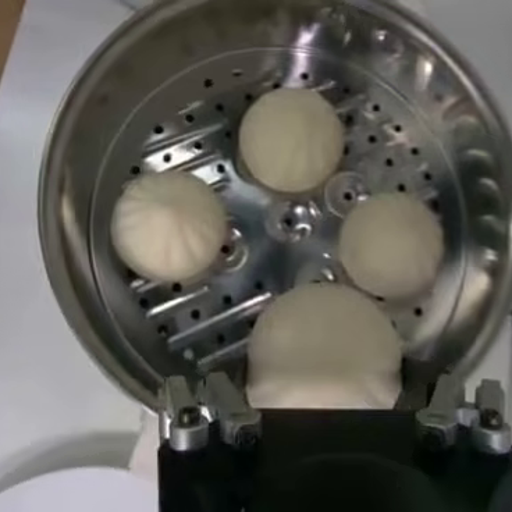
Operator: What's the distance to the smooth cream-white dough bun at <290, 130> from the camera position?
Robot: About 30.9 cm.
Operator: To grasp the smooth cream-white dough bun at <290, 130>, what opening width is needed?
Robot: roughly 7.3 cm
